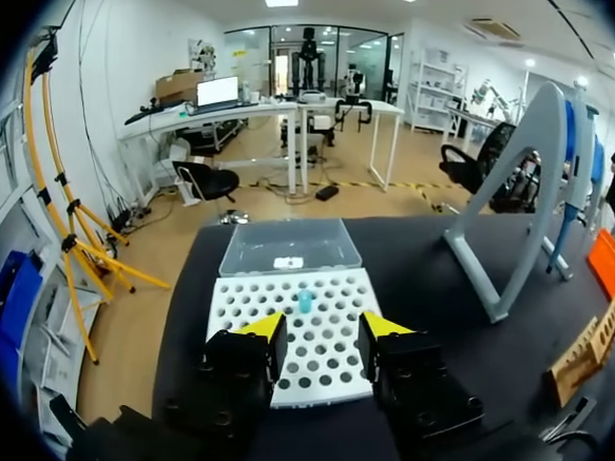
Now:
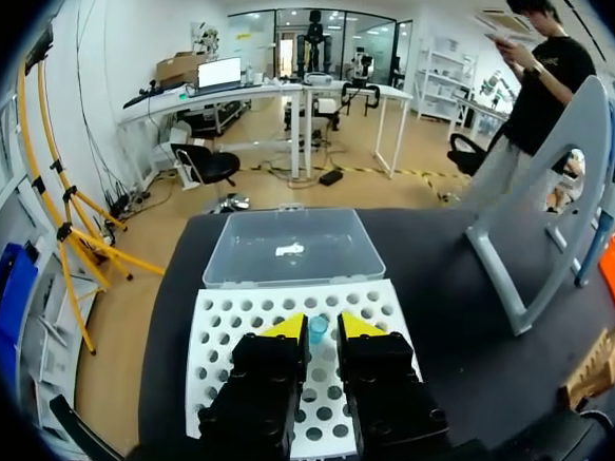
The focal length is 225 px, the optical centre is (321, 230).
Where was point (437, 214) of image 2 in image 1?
[419, 220]
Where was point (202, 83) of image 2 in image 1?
[200, 102]
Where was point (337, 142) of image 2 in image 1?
[332, 158]
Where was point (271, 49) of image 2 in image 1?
[267, 65]
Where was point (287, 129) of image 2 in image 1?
[284, 146]
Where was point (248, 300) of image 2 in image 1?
[255, 284]
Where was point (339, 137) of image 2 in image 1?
[334, 153]
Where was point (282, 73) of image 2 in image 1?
[277, 90]
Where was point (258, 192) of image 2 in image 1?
[257, 208]
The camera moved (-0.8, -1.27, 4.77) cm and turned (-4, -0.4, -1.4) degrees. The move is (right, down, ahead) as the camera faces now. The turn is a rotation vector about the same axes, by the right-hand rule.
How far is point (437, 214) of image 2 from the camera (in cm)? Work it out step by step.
In image 1: (419, 220)
Lens distortion: too large to triangulate
Depth by eye ≈ 30.4 cm
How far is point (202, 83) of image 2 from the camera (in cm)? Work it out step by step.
In image 1: (200, 102)
Lens distortion: too large to triangulate
Depth by eye ≈ 128.2 cm
